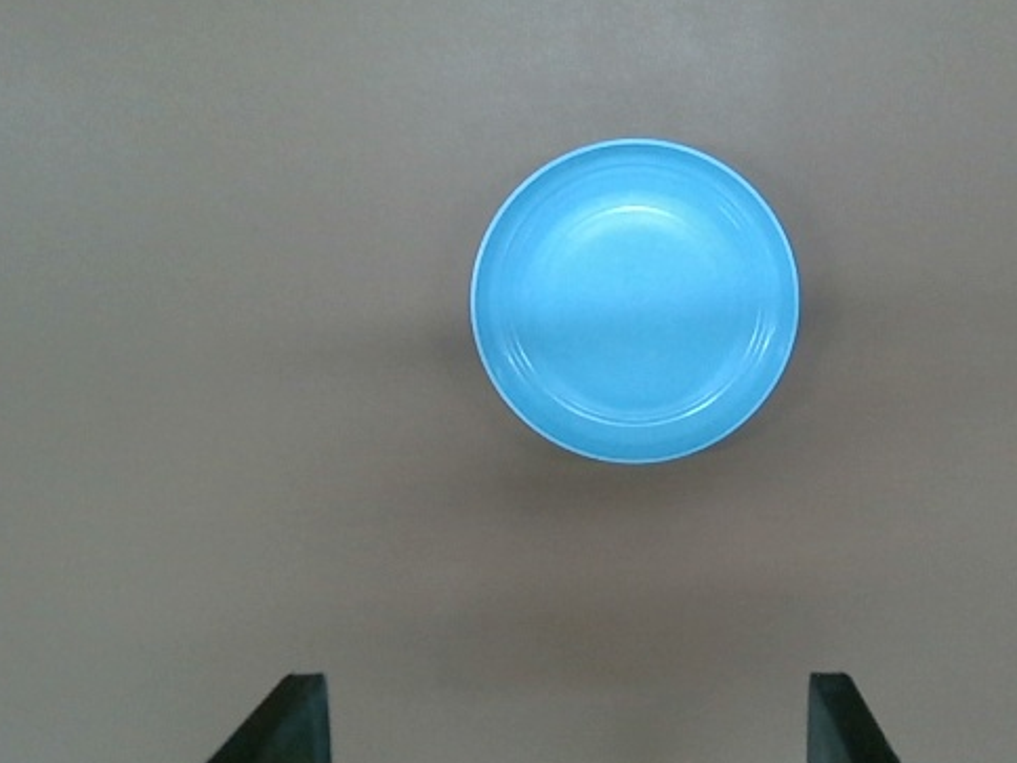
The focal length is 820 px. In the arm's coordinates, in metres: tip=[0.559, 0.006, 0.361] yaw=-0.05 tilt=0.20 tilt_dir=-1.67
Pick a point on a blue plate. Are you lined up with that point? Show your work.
Blue plate: pixel (637, 280)
Spot straight below the gripper: (610, 318)
Offset right in the picture ≈ 0.017 m
Offset up in the picture ≈ 0.023 m
Picture right, in the arm's axes = (cos(yaw), sin(yaw)) = (cos(-0.05), sin(-0.05)) = (0.999, -0.050)
Picture up, in the arm's axes = (-sin(yaw), cos(yaw)) = (0.050, 0.999)
Move = offset right × picture right + offset up × picture up = 0.017 × (0.999, -0.050) + 0.023 × (0.050, 0.999) = (0.018, 0.022) m
New position = tip + move = (0.559, 0.006) + (0.018, 0.022) = (0.577, 0.028) m
Distance to move = √(0.018² + 0.022²) = 0.028 m
Lined up (within 0.02 m)? 0.028 ≥ 0.02, so no
